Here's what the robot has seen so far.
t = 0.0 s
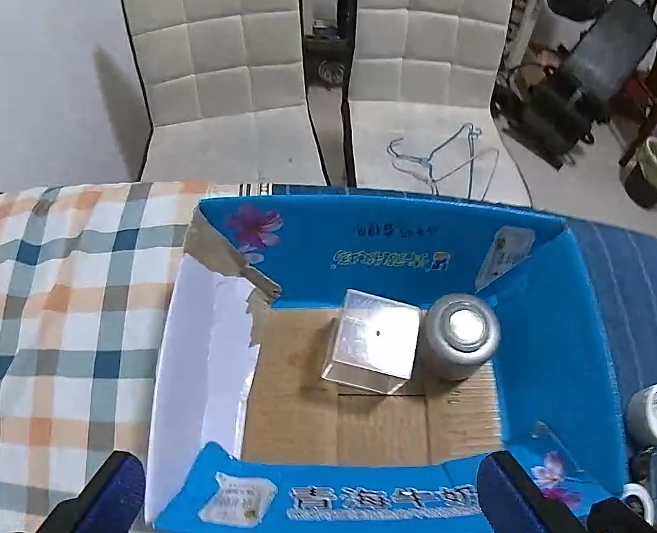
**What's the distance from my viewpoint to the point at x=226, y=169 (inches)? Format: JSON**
{"value_in": 36.1}

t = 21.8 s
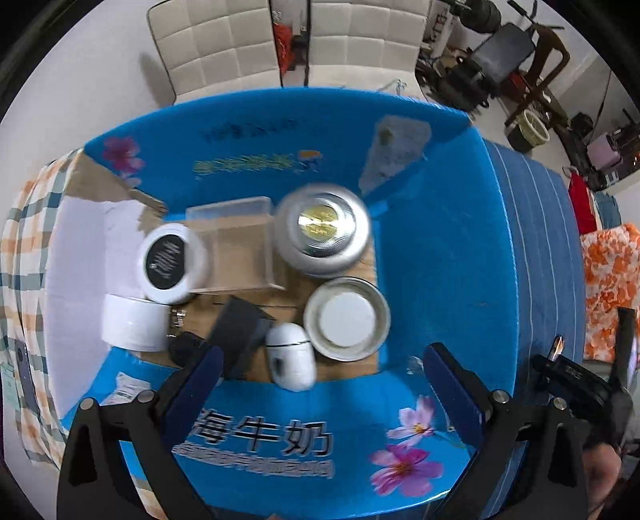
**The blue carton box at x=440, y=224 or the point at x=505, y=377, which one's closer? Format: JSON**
{"value": "point at x=505, y=377"}

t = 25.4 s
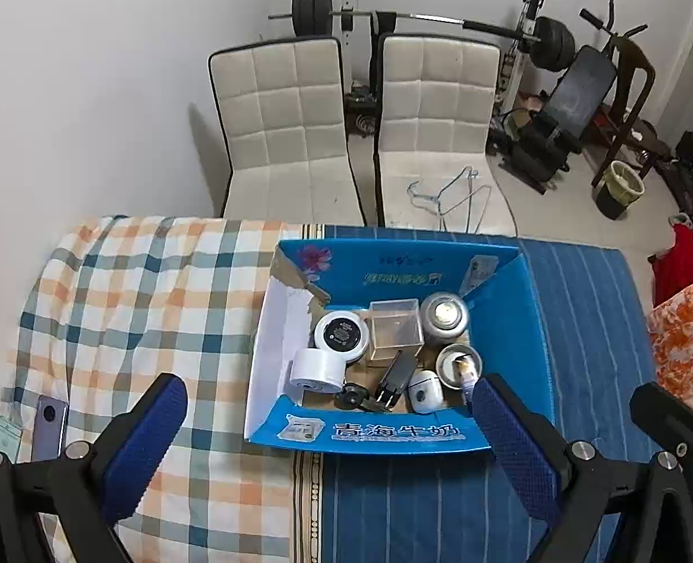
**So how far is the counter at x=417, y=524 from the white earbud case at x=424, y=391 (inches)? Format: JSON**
{"value_in": 7.1}

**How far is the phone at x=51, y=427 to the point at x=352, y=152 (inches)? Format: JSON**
{"value_in": 68.5}

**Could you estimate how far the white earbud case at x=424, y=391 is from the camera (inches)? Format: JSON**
{"value_in": 16.6}

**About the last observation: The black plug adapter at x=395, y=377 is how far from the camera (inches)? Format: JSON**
{"value_in": 16.1}

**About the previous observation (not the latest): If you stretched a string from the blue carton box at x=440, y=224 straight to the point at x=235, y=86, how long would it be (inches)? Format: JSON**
{"value_in": 33.3}

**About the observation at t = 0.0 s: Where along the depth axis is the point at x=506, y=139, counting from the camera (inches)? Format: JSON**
{"value_in": 65.2}

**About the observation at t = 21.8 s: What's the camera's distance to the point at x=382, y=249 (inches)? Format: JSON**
{"value_in": 8.4}

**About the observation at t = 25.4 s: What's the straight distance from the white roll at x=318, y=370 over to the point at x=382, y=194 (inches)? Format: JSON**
{"value_in": 29.1}

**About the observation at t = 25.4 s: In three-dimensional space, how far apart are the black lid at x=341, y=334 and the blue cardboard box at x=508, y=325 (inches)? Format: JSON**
{"value_in": 8.9}

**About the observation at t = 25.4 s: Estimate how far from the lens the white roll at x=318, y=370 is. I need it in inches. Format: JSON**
{"value_in": 15.8}

